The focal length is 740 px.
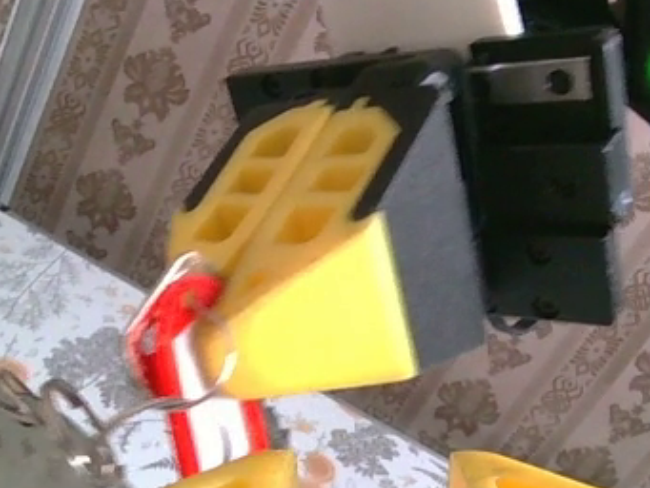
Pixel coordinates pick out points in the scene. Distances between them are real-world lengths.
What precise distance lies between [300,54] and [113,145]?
21.2 centimetres

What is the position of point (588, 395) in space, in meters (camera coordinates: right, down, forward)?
(0.261, 0.150, 0.728)

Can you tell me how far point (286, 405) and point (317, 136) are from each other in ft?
1.742

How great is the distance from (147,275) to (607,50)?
67.7 centimetres

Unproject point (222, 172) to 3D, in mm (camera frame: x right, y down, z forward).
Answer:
(-22, -16, 163)

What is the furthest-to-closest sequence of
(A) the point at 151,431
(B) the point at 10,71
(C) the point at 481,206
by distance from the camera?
1. (B) the point at 10,71
2. (A) the point at 151,431
3. (C) the point at 481,206

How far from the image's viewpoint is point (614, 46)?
0.522 ft

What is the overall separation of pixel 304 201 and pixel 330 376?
1.32 inches

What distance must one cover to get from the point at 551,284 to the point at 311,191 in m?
0.067

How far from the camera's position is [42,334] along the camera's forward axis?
1.948 feet

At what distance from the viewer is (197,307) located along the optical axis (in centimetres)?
13.0

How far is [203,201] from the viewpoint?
0.158 metres

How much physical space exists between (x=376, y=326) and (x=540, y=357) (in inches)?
24.76

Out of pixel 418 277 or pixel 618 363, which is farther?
pixel 618 363

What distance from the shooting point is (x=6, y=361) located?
55.2 centimetres

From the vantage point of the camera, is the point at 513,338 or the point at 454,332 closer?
the point at 454,332

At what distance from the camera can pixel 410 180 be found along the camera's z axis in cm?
14.0

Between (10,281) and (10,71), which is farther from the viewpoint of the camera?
(10,71)

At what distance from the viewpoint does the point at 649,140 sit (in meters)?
0.630

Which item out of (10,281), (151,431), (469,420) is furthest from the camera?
(469,420)

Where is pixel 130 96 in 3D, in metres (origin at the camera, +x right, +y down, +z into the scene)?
(-0.186, -0.142, 0.716)

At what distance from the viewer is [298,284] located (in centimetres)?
13.0

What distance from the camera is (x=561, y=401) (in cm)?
73.5
